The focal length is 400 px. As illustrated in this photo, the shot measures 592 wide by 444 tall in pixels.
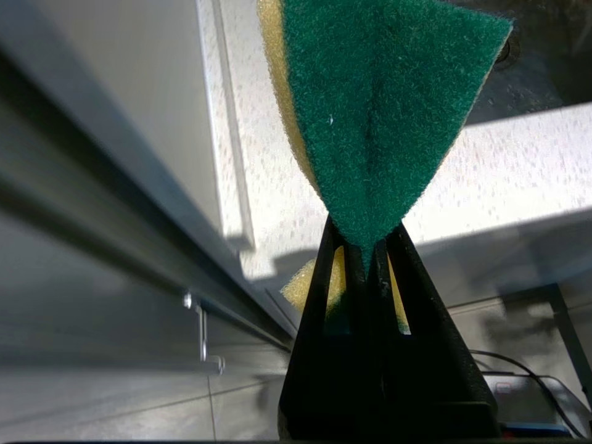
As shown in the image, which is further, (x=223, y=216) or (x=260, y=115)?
(x=260, y=115)

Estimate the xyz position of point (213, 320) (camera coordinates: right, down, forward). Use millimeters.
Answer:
(-78, 94, 388)

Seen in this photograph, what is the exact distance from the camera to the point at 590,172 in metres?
0.319

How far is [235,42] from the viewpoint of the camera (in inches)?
15.72

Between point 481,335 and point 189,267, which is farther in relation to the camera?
point 481,335

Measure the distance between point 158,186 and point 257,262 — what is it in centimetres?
13.4

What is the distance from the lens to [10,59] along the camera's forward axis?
123 millimetres

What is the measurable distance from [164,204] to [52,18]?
10.9cm

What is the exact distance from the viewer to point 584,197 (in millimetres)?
311

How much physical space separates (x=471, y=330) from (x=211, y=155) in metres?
1.035

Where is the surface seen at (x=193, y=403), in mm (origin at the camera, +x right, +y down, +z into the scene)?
(-263, 472, 1057)

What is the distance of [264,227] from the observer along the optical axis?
1.080 feet

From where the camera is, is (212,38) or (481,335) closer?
(212,38)

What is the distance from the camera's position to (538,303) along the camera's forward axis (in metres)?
1.109

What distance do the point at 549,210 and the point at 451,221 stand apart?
0.266 ft

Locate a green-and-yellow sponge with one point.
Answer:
[378, 111]

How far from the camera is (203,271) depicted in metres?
0.339

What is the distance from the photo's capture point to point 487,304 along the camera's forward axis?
112.0cm
